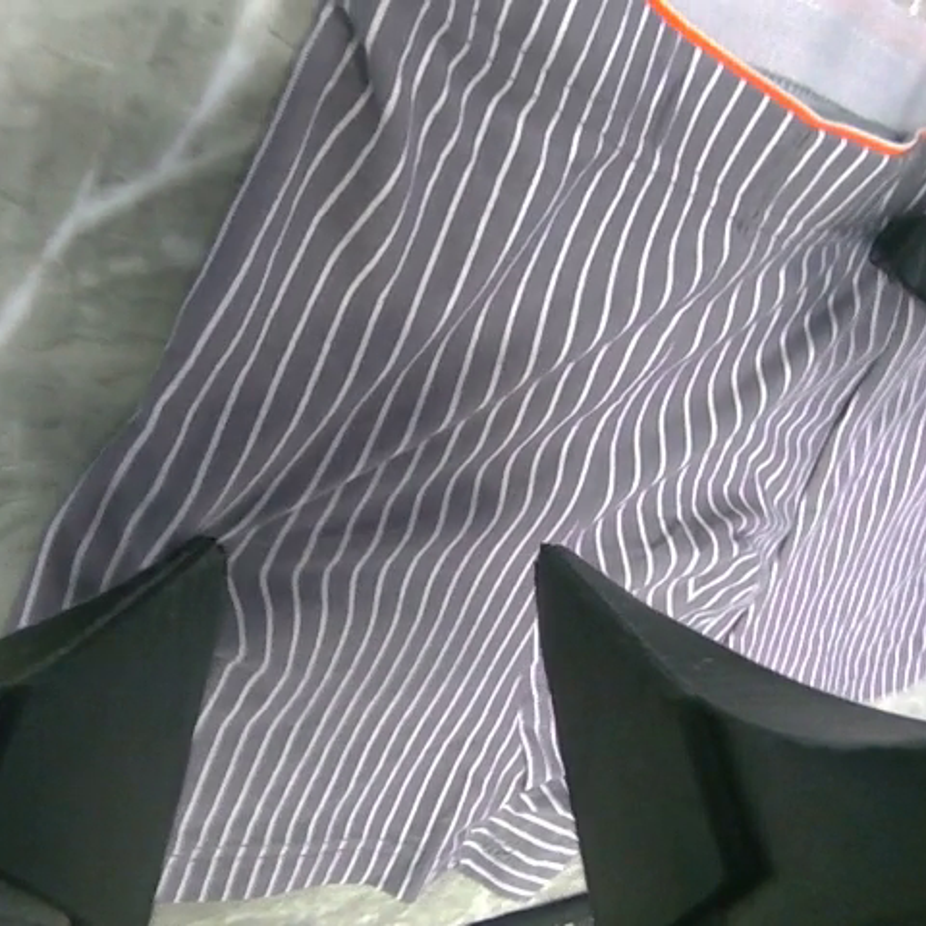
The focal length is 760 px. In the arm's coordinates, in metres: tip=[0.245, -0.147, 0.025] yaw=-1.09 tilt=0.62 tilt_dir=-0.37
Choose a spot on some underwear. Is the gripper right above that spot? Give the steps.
Underwear: at (539, 284)
Going straight down, the gripper lands at: (342, 517)
Offset right in the picture ≈ 0.045 m
Offset up in the picture ≈ 0.047 m
Picture right, in the arm's axes = (cos(yaw), sin(yaw)) = (cos(-1.09), sin(-1.09)) = (0.462, -0.887)
Picture up, in the arm's axes = (-sin(yaw), cos(yaw)) = (0.887, 0.462)
Move = offset right × picture right + offset up × picture up = 0.045 × (0.462, -0.887) + 0.047 × (0.887, 0.462) = (0.062, -0.018) m
Goal = tip + move = (0.245, -0.147) + (0.062, -0.018) = (0.307, -0.165) m
Distance to move = √(0.062² + (-0.018)²) = 0.065 m
Lined up (within 0.02 m)? 0.065 ≥ 0.02, so no
